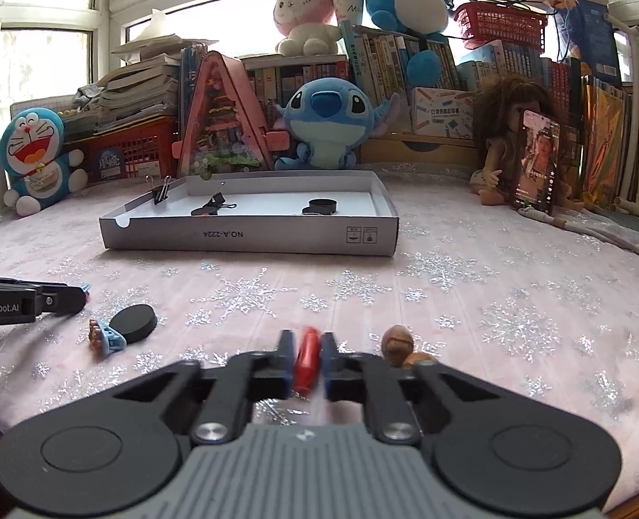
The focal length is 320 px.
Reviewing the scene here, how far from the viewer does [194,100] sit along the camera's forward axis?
0.464 m

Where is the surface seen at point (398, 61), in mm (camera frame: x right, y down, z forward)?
(166, -407, 559)

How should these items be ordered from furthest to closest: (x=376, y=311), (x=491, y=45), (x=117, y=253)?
1. (x=491, y=45)
2. (x=117, y=253)
3. (x=376, y=311)

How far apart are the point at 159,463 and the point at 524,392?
0.538 ft

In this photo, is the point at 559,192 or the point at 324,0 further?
the point at 324,0

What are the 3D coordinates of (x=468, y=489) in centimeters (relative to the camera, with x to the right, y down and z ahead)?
(2.5, 3.7, 3.8)

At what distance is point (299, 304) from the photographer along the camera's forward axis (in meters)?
0.213

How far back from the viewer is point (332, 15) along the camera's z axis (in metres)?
0.572

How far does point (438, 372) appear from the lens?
0.080m

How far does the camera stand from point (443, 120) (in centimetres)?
54.6

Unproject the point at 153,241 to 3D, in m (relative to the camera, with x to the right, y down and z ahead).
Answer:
(-0.161, -0.018, 0.283)

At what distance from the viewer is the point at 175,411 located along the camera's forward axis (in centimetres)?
6.3

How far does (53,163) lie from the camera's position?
51.9 cm

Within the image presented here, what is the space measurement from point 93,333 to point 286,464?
0.169 metres

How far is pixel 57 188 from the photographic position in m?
0.539

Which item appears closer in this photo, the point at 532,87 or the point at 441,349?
the point at 441,349

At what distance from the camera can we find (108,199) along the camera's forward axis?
1.680 feet

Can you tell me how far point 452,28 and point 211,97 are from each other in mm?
585

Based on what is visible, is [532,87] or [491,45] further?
[491,45]

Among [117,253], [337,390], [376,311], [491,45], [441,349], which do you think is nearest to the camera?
[337,390]

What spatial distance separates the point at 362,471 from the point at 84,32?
1.174 m

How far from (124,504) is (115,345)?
0.157 m

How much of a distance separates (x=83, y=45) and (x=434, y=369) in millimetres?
1153
